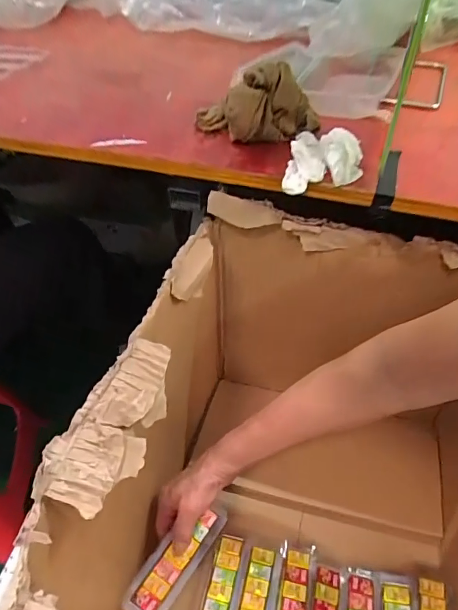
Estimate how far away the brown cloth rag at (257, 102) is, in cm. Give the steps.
Opposite edges: (195, 120), (319, 119)
Real span ≈ 12.7 cm
Span in the image = √((319 - 195)² + (120 - 119)²) = 124 px
Focal length ≈ 430 px
Depth = focal length · real span / span in the image = 430 · 12.7 / 124 = 44.0 cm
